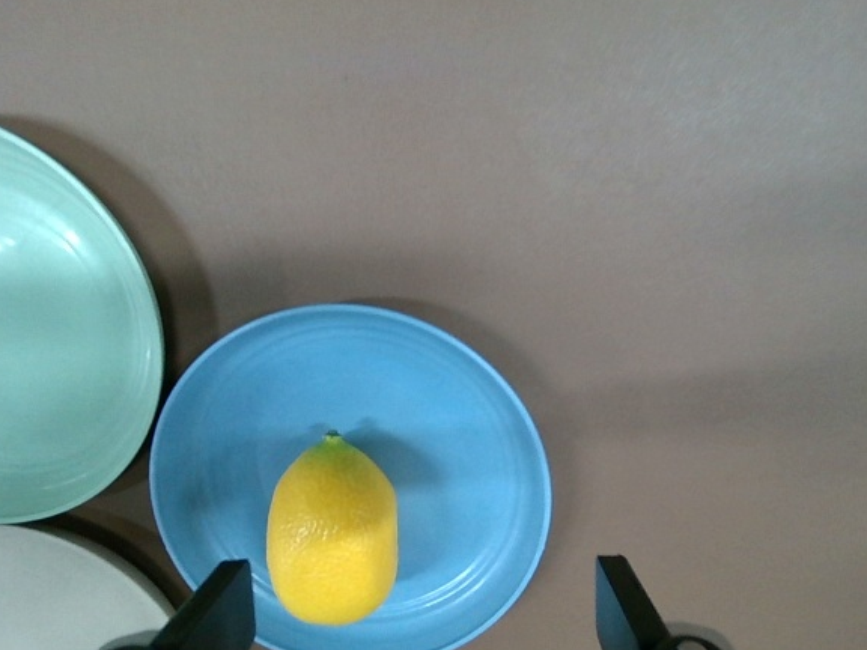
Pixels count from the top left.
> To approach the lemon from its side facing away from the gripper, should you come in from the right or left, in the camera's view?
Left.
> Is the gripper's horizontal pixel coordinate larger or smaller than the lemon's, when x is measured from the right edge of the camera image?
Smaller.
